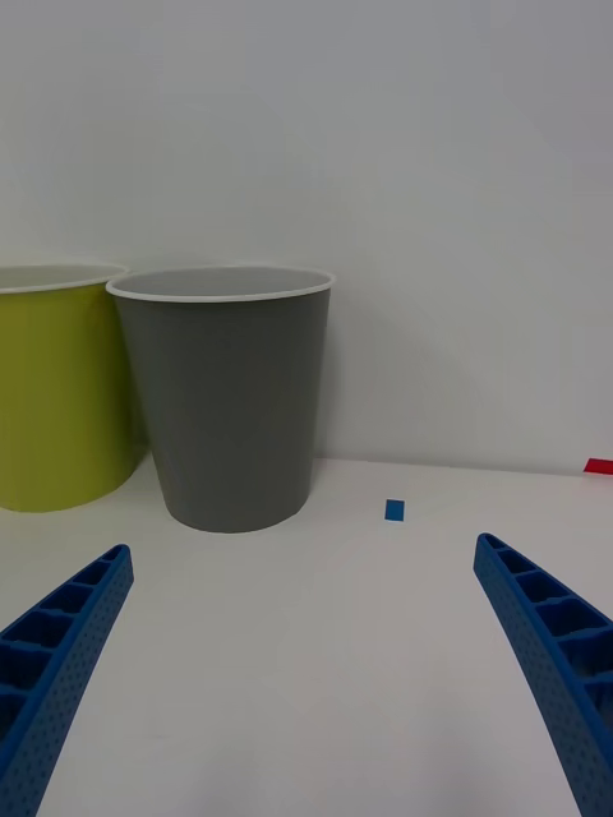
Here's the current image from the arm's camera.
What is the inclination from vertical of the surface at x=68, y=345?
approximately 10°

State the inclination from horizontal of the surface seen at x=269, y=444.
approximately 85°

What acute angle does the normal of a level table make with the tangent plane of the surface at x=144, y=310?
approximately 11°

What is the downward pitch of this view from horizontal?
approximately 22°

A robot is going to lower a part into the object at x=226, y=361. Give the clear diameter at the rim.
approximately 19.3 centimetres

